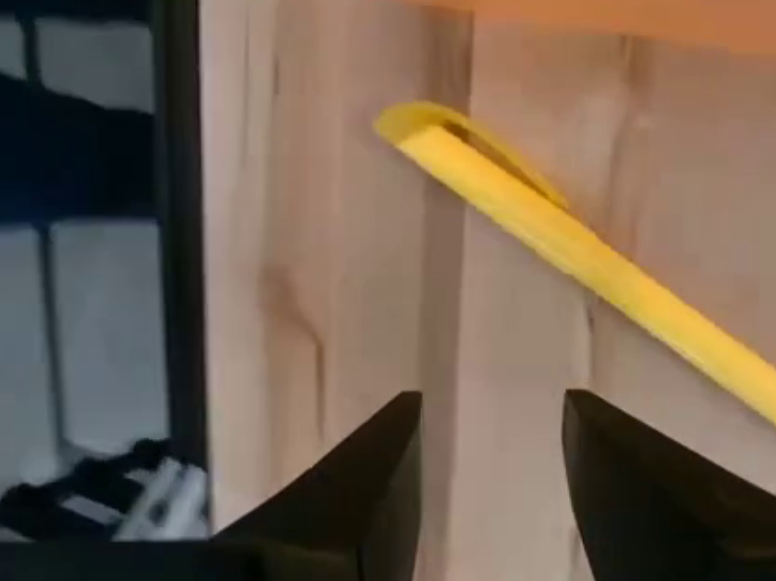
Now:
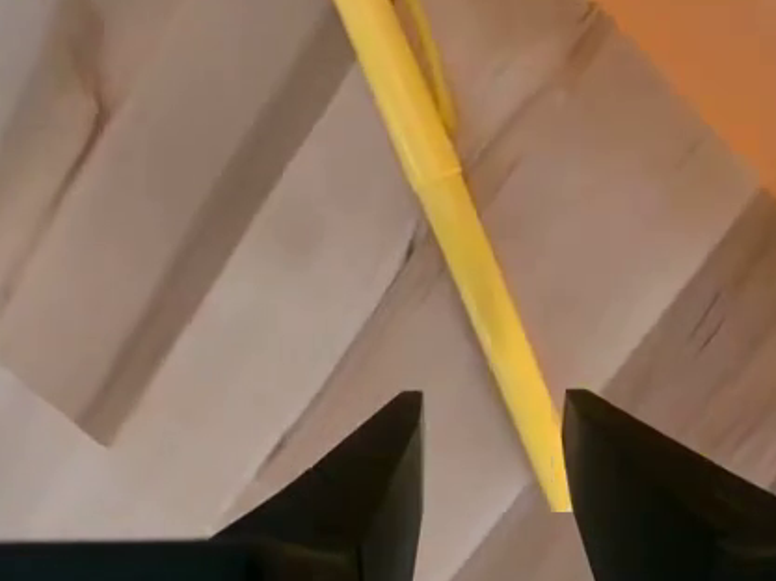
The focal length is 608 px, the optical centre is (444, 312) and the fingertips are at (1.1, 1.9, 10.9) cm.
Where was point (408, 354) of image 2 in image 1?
[637, 407]
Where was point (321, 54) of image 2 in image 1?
[439, 213]
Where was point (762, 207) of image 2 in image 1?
out of view
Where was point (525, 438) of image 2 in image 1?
out of view
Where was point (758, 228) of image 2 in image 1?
out of view
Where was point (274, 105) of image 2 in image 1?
[426, 271]
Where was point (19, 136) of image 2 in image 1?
[278, 394]
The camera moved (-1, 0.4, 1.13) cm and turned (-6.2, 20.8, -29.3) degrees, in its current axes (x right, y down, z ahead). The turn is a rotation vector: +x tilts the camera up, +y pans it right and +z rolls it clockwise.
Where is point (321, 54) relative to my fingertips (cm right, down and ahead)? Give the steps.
In image 1: (439, 213)
Lens distortion: small
With the camera's turn undone = (439, 213) rotated by (6.2, -20.8, 29.3) degrees = (288, 91)
Disparity in y = 91 - 54 = 37 px
Pixels from centre = 91 - 312 = -221 px
Depth = (focal length * move down - pixels from centre * move ahead) / disparity = (608 * 0.4 - (-221) * 1.13) / 37 = (243.2 - (-249.73)) / 37 = 492.93 / 37 = 13.3 cm
Right of the camera = (x - centre x) * depth / focal length = (321 - 444) * 13.3 / 608 = -2.7 cm
Down from the camera = (y - centre y) * depth / focal length = (54 - 312) * 13.3 / 608 = -5.6 cm
Offset = (right, down, depth) - fingertips = (-2.7, -5.6, 13.3) - (1.1, 1.9, 10.9) = (-3.8, -7.5, 2.4) cm
Would the fingertips close on that exact spot? no
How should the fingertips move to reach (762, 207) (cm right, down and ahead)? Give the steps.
In image 1: out of view, so can't triangulate
Estimated depth ≈ 12.5 cm
Right of the camera = (x - centre x) * depth / focal length = (762 - 444) * 12.5 / 608 = 6.5 cm
Down from the camera = (y - centre y) * depth / focal length = (207 - 312) * 12.5 / 608 = -2.2 cm
Offset = (right, down, depth) - fingertips = (6.5, -2.2, 12.5) - (1.1, 1.9, 10.9) = (5.4, -4.1, 1.6) cm
Would the fingertips close on that exact spot? no
